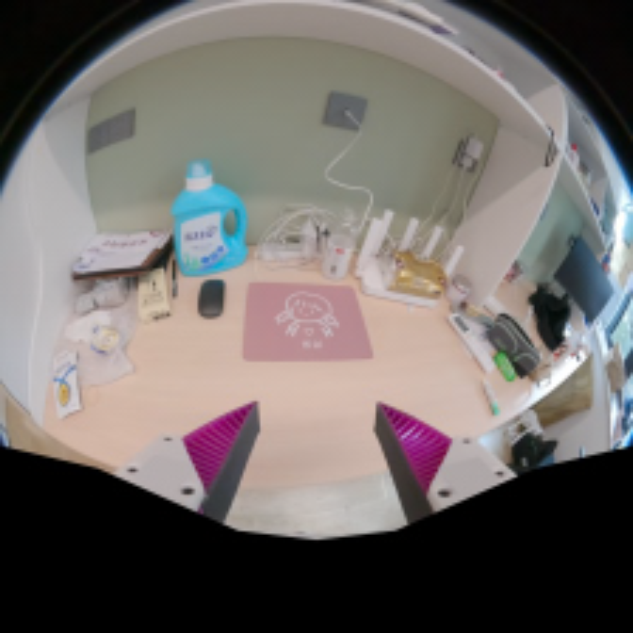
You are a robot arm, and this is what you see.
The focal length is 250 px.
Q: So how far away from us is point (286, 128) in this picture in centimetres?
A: 43.3
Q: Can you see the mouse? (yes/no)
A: yes
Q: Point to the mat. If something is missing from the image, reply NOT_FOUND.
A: (306, 320)
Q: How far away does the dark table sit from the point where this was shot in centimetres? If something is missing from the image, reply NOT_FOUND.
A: NOT_FOUND
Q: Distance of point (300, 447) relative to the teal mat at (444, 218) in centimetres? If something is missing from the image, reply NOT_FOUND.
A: NOT_FOUND
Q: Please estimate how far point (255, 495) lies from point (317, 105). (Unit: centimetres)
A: 138.9
